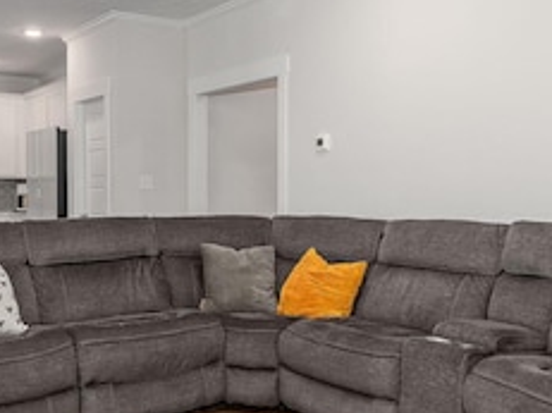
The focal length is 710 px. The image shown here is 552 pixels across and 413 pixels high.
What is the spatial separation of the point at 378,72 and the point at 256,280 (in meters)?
1.58

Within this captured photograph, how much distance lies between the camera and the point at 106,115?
623 centimetres

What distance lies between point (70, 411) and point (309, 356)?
1.17 meters

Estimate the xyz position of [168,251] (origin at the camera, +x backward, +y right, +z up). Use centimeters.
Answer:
(-433, -67, -28)

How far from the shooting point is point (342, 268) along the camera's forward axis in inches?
158

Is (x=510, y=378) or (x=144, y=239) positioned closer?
(x=510, y=378)

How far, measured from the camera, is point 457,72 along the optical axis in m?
4.22

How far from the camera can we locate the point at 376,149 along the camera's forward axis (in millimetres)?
4710

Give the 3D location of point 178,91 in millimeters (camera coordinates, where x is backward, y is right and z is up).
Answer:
(-6460, -911, 1039)

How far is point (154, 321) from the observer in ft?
11.8

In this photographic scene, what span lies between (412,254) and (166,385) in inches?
57.3

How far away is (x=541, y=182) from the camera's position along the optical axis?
3.81 m

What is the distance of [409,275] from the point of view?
3.85 meters

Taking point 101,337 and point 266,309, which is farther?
point 266,309

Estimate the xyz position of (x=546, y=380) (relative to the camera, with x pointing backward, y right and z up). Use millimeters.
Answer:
(-2569, 933, -613)

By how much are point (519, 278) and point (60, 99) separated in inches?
240

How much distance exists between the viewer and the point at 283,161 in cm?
545

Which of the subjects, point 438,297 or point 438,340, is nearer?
point 438,340

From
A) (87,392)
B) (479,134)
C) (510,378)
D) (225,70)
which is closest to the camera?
(510,378)

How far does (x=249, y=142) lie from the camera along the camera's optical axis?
6.80m

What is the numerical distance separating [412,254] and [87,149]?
400cm

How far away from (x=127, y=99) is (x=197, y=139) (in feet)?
2.36

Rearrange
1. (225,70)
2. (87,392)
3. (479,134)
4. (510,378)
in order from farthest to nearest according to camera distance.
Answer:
(225,70)
(479,134)
(87,392)
(510,378)
